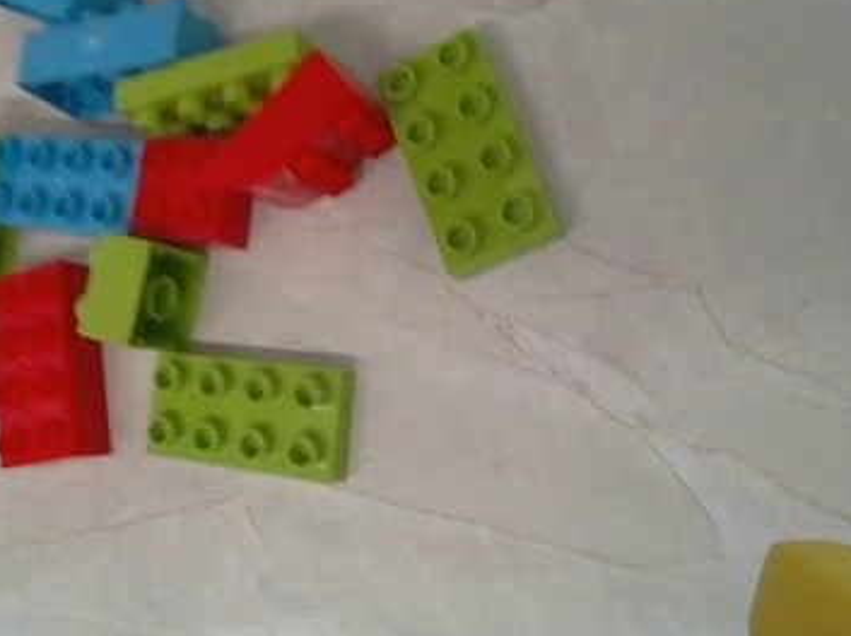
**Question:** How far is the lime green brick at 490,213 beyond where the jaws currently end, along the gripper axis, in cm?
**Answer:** I'd say 15.9 centimeters.

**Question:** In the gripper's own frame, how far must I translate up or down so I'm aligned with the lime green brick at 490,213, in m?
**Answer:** It's 0.032 meters down in the gripper's frame.

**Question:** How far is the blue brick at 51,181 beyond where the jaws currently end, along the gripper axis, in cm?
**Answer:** I'd say 22.2 centimeters.

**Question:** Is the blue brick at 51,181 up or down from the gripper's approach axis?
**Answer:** Go down.

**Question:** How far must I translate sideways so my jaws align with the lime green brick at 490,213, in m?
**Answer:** From here, 0.050 meters to the right.

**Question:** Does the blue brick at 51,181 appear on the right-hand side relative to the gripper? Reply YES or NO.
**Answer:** NO

